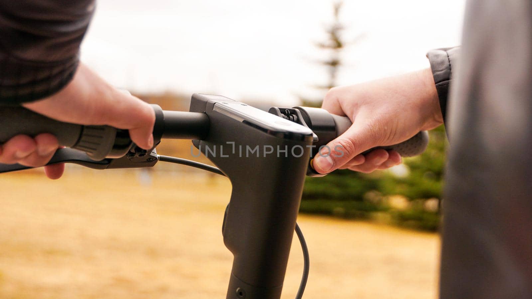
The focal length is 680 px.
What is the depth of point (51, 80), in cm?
44.1
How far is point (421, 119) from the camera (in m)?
0.718
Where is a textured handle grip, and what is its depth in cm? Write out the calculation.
Location: (400, 148)
Opposite edges: (336, 125), (424, 148)
Apparent size = √((424 − 336)² + (148 − 125)²) = 91 px
Actual size ≈ 9.5 cm
Depth = focal length × actual size ÷ apparent size = 680 × 9.5 ÷ 91 = 71.0 cm
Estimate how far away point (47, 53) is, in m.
0.434
